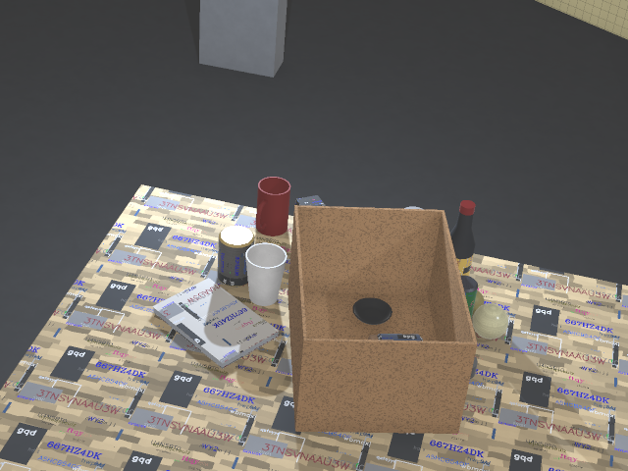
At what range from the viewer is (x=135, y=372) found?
2177mm

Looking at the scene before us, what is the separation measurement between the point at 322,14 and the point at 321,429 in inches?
131.61

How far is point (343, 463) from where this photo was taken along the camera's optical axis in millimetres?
2031

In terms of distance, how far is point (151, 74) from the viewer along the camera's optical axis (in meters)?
4.59

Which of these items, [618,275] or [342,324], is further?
[618,275]

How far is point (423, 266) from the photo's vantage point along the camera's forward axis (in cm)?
237.7

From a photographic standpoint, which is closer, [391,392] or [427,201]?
[391,392]

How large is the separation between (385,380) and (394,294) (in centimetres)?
42.1

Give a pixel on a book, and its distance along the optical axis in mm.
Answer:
(215, 322), 2287 mm

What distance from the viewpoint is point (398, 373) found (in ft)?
6.60

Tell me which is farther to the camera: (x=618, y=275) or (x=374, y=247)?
(x=618, y=275)

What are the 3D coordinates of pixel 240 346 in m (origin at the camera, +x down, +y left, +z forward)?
(0.216, 0.142, 2.235)

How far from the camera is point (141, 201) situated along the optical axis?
262.6 cm

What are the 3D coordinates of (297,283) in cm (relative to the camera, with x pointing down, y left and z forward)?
(8.8, 3.0, 212.9)

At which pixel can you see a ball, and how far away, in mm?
(490,321), 2285 mm

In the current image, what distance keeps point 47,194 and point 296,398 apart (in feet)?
6.71

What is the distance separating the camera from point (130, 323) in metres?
2.29

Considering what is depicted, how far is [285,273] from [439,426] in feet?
1.75

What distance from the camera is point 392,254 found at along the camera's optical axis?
2355 mm
